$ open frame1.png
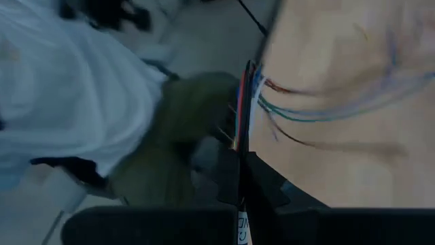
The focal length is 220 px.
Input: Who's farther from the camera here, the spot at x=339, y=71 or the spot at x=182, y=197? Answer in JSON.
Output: {"estimate": "spot at x=182, y=197"}
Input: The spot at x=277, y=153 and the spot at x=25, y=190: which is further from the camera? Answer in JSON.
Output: {"estimate": "spot at x=25, y=190"}
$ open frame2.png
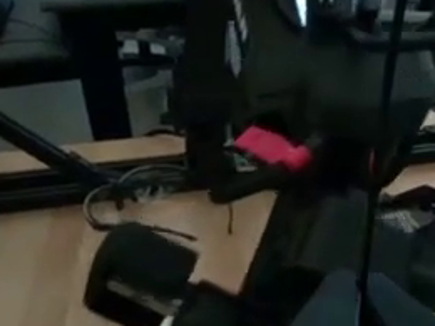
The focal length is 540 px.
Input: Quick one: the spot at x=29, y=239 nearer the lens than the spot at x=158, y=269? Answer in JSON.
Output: {"estimate": false}
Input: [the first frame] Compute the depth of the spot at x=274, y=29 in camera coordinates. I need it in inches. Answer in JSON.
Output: {"estimate_in": 18.1}
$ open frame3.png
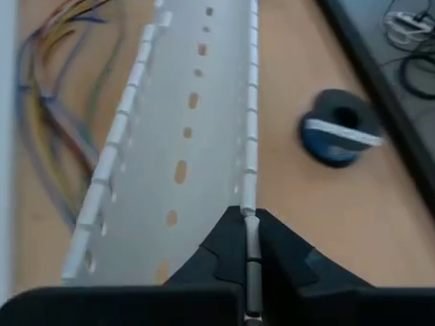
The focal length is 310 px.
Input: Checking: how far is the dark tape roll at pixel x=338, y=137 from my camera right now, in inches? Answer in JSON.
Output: {"estimate_in": 10.8}
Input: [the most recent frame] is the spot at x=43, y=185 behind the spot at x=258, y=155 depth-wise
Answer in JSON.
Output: {"estimate": false}
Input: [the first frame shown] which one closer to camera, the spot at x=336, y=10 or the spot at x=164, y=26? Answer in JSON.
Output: {"estimate": "spot at x=336, y=10"}
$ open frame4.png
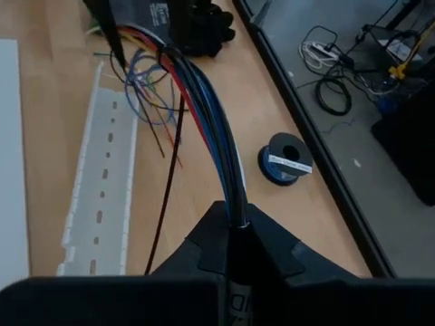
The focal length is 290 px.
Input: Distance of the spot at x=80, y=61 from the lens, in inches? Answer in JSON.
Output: {"estimate_in": 15.5}
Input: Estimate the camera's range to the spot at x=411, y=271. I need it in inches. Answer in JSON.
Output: {"estimate_in": 60.9}
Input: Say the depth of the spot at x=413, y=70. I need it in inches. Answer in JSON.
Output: {"estimate_in": 86.1}
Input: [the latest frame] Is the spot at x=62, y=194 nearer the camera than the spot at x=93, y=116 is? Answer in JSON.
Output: {"estimate": true}
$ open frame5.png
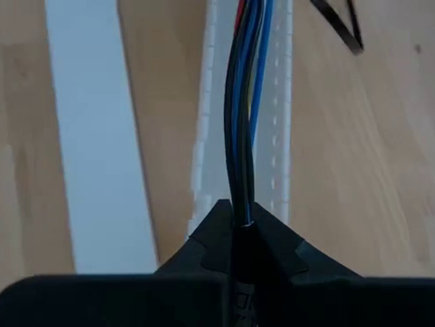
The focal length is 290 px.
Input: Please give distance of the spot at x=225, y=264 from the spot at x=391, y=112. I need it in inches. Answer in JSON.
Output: {"estimate_in": 7.9}
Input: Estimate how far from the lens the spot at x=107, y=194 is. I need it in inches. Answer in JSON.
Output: {"estimate_in": 7.5}
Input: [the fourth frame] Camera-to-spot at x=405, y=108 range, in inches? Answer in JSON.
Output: {"estimate_in": 71.1}
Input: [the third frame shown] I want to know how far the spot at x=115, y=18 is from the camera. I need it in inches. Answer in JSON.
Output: {"estimate_in": 13.3}
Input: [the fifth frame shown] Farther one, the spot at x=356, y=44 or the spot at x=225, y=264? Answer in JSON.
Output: {"estimate": "spot at x=356, y=44"}
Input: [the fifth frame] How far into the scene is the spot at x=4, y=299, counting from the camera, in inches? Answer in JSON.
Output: {"estimate_in": 1.4}
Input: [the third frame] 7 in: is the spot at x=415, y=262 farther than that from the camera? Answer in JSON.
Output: {"estimate": true}
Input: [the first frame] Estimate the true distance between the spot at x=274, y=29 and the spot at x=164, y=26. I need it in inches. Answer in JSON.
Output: {"estimate_in": 105.5}
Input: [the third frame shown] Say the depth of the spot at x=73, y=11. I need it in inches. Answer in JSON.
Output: {"estimate_in": 12.9}
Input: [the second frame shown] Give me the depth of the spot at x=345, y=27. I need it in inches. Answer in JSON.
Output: {"estimate_in": 10.9}
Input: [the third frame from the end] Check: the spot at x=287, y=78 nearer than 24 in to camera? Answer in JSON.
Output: {"estimate": true}
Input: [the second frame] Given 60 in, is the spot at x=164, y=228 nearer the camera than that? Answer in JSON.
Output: {"estimate": true}
